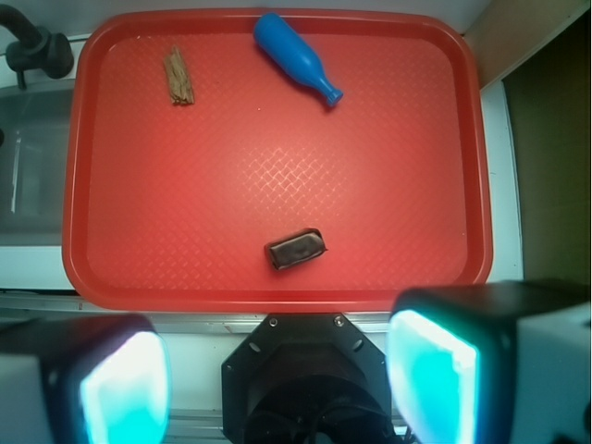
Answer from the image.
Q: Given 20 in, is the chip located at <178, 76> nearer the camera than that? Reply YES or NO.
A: YES
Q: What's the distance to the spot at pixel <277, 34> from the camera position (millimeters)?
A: ~285 mm
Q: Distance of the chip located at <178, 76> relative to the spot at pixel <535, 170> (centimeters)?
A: ~37.0 cm
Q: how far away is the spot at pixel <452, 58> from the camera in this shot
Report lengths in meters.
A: ~0.316 m
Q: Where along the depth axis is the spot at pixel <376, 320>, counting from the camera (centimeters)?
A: ~29.2 cm
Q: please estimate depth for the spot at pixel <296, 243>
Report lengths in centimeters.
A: ~25.6 cm
